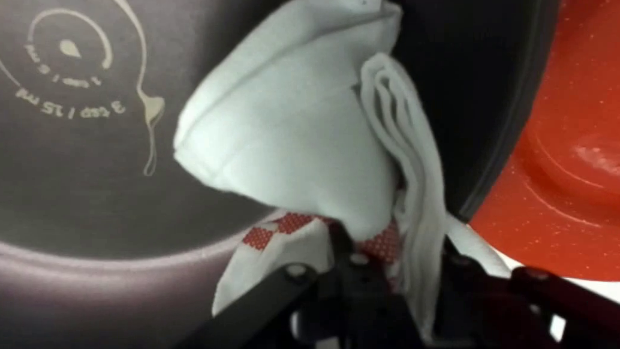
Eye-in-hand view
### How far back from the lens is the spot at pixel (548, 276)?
122 mm

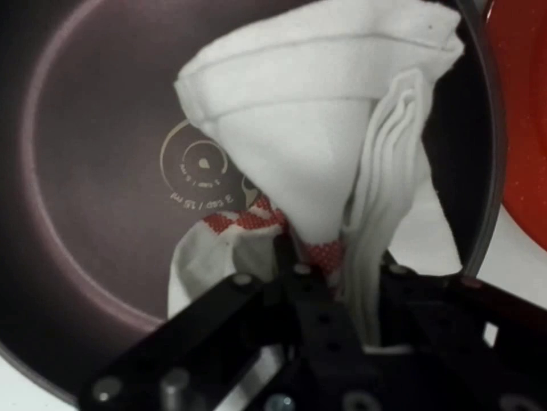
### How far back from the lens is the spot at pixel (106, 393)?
80 mm

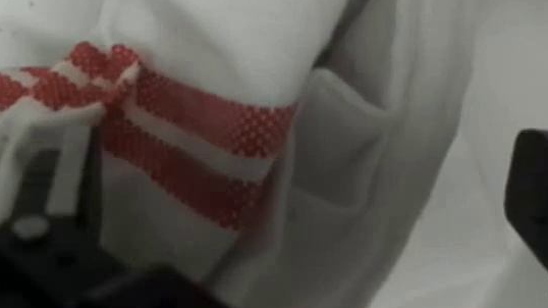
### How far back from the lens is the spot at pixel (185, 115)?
148 mm

